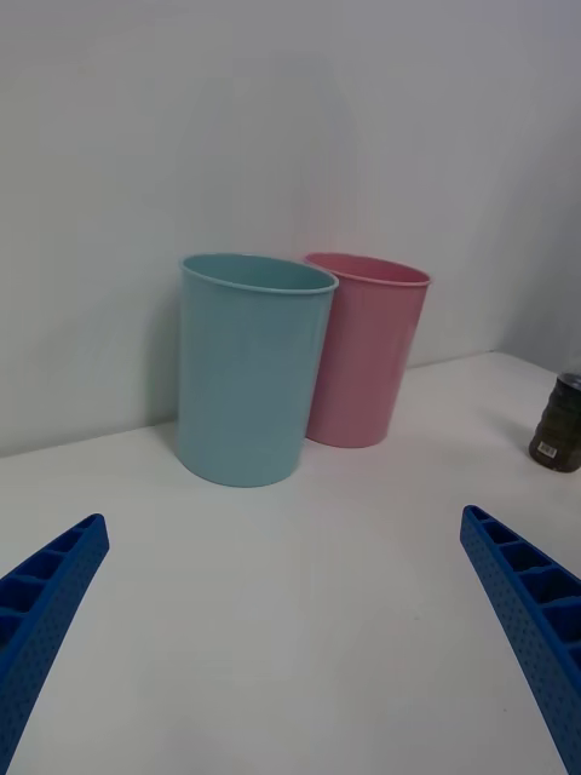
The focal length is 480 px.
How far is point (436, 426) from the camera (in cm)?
69.4
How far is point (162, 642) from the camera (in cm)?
32.3
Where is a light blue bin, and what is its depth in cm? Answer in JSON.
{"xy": [248, 375], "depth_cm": 44.8}
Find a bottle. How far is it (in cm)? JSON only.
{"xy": [559, 424], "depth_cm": 60.4}
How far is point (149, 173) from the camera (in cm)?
48.0
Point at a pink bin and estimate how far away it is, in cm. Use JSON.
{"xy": [363, 357], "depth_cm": 55.8}
